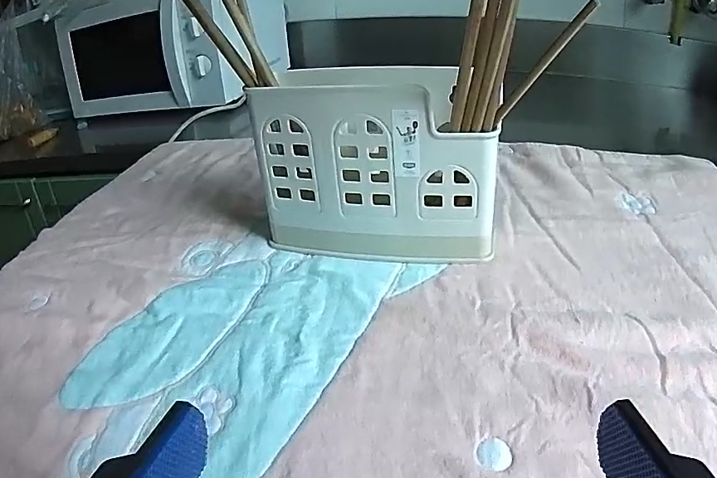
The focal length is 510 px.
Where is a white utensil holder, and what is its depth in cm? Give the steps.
Location: (360, 175)
Edge pixels: (373, 66), (373, 258)
Size in the image = 258 - 66 = 192 px
Real size ≈ 15.7 cm
Distance from the camera = focal length · real size / size in the image = 510 · 15.7 / 192 = 41.7 cm
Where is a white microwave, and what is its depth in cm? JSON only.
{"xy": [130, 55], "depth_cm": 85.2}
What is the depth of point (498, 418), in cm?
27.6
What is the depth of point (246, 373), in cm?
31.4
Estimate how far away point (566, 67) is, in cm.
103.8
